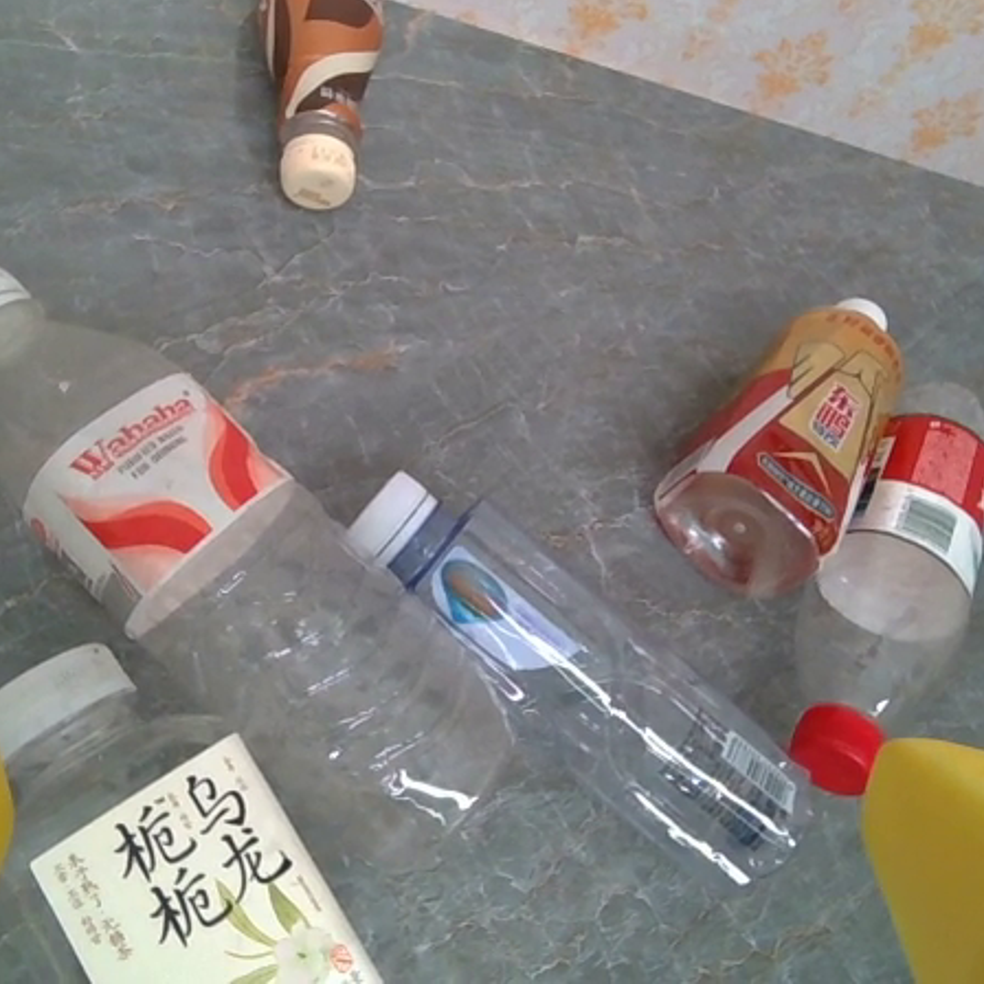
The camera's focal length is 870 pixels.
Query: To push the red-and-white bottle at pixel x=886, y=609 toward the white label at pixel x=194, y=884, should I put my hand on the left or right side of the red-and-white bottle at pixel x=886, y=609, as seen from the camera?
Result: Right.
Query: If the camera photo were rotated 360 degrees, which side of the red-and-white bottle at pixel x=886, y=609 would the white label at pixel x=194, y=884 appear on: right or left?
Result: Left.
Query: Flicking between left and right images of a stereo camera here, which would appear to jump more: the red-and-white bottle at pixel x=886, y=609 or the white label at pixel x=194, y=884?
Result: The white label.
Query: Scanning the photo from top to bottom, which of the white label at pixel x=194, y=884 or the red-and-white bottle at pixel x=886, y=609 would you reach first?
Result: The red-and-white bottle.
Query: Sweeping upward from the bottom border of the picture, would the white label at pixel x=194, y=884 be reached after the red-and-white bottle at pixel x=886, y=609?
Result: No.
